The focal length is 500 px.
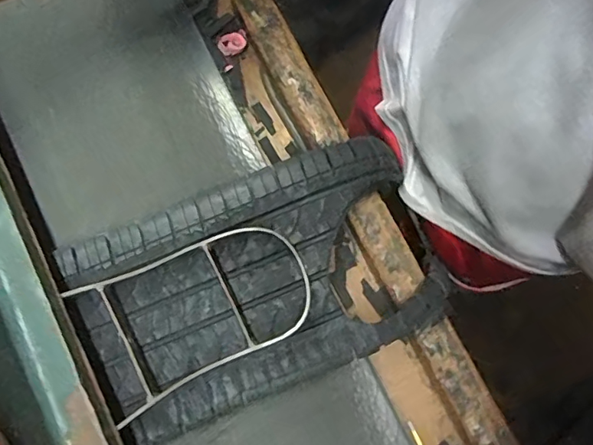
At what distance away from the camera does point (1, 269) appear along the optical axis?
14.10 inches

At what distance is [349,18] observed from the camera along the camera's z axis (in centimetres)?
142.2

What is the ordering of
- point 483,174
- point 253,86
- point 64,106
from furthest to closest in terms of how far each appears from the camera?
1. point 253,86
2. point 64,106
3. point 483,174

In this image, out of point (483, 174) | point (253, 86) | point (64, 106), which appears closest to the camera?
point (483, 174)

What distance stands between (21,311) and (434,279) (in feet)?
1.099

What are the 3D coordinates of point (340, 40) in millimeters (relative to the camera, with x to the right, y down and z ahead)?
(127, -527, 1449)

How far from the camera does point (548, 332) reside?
4.867ft

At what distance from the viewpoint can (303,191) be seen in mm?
433

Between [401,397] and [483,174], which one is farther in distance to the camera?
[401,397]

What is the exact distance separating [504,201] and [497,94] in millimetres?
104

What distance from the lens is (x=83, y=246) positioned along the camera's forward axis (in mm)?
416

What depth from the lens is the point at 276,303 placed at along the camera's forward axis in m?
0.420

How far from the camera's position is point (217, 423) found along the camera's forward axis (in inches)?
16.45

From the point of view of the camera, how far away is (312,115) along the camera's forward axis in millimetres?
485

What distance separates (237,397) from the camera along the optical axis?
409 millimetres

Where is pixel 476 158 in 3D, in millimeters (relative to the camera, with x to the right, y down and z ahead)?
(137, -49, 385)

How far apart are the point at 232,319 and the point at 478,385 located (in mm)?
224

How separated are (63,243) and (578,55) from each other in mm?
394

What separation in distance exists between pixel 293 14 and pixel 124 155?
39.03 inches

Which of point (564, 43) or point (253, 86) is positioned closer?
point (564, 43)

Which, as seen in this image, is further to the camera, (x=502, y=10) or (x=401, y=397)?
(x=401, y=397)

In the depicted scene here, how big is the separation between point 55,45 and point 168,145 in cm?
14.3

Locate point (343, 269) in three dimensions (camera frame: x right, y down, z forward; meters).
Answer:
(0.046, 0.046, 0.498)
